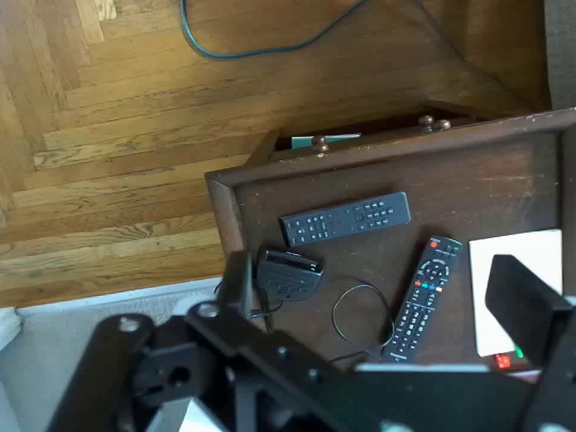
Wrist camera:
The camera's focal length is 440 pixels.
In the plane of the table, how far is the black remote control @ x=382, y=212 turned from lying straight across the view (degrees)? ~15 degrees
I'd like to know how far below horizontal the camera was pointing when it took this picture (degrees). ~72 degrees
